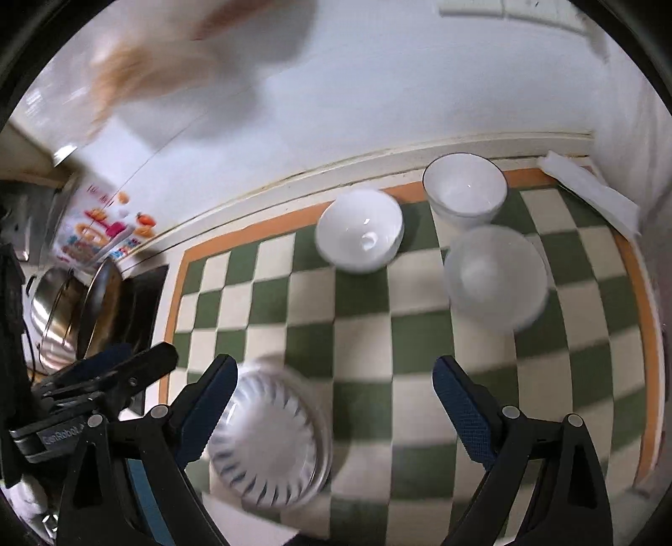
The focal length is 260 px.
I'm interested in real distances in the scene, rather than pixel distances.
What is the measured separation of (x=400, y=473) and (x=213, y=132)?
0.538 metres

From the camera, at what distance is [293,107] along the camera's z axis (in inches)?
11.88

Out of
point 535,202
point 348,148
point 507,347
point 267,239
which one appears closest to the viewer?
point 507,347

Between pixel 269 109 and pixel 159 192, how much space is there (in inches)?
12.45

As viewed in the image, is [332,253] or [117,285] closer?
[332,253]

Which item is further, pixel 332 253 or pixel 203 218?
pixel 203 218

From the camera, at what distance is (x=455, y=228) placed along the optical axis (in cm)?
32.6

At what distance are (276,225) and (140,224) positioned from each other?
1.359 ft

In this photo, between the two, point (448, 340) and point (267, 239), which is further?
point (267, 239)

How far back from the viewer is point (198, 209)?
505 mm

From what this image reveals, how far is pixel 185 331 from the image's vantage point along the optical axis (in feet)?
1.512

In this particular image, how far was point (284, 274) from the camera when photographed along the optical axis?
409mm

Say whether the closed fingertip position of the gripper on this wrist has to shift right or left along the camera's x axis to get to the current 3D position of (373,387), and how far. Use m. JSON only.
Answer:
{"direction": "right", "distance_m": 0.044}

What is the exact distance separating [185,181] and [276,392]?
1.377 feet

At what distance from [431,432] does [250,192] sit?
1.605ft

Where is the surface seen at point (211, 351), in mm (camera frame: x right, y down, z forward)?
(-217, 117, 412)

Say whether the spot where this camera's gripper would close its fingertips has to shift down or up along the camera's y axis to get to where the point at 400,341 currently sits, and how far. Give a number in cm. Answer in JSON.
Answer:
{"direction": "down", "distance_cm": 3.1}

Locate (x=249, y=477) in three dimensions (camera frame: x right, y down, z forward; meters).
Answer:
(-0.118, 0.265, 0.272)

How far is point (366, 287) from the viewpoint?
34.6 centimetres

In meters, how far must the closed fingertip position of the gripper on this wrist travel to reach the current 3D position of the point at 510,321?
0.186

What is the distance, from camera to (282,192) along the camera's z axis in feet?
1.484

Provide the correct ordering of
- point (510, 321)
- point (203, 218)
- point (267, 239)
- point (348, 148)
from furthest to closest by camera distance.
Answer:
point (203, 218), point (267, 239), point (348, 148), point (510, 321)

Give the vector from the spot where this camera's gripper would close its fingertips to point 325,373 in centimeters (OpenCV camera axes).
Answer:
(-1.4, 7.7, 19.3)

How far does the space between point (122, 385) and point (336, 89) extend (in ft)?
1.234

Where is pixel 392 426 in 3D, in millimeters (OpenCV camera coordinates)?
(66, 163, 265)

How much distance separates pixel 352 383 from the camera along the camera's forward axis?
304 millimetres

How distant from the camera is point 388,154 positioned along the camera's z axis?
37.0cm
